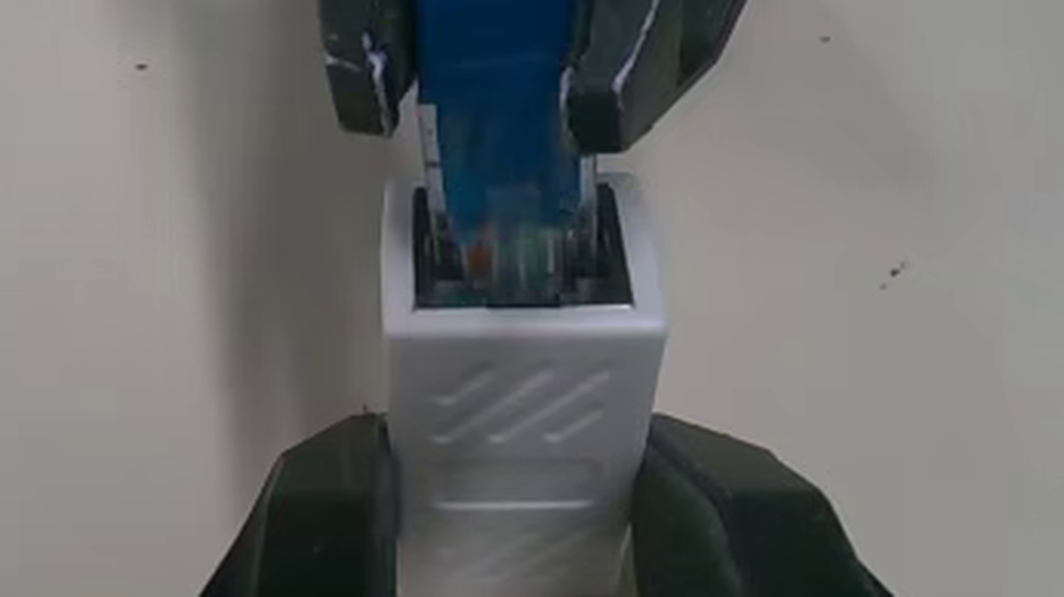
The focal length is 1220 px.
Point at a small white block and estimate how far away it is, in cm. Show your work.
Location: (518, 413)
Opposite edges: (389, 396), (656, 384)
Size in the image = sqrt((656 - 389)^2 + (396 - 384)^2) = 267 px
Actual size ≈ 1.9 cm
Distance from the camera = focal length * actual size / size in the image = 1220 * 1.9 / 267 = 8.7 cm
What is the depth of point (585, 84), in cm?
7.5
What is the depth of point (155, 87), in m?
0.164
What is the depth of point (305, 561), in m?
0.073
